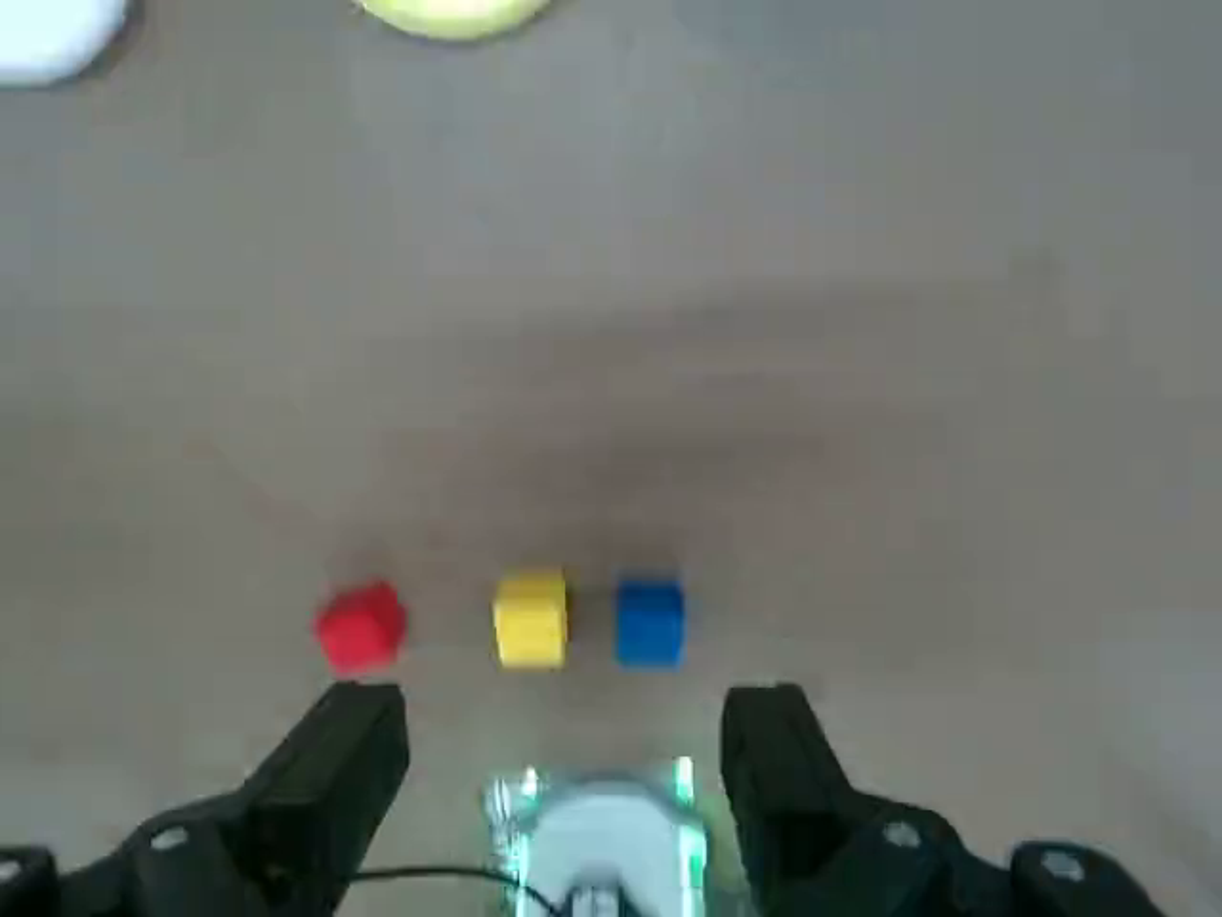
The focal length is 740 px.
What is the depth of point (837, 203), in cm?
48.5
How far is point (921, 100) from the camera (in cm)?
46.1
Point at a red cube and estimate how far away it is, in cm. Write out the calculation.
Location: (358, 629)
Edges: (320, 641), (406, 616)
Apparent span = sqrt((406 - 320)^2 + (641 - 616)^2) = 90 px
Actual span: about 6.7 cm
Distance from the camera = focal length * actual span / apparent span = 740 * 6.7 / 90 = 55.1 cm
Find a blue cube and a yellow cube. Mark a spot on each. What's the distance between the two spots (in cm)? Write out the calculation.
Blue cube: pixel (646, 602), depth: about 55.9 cm
Yellow cube: pixel (531, 600), depth: about 55.7 cm
Difference in the image plane: about 8.6 cm
Depth difference = 55.9 - 55.7 = 0.2 cm
Total distance = sqrt(difference in the image plane^2 + depth difference^2) = sqrt(8.6^2 + 0.2^2) = 8.6 cm
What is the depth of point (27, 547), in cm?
59.8
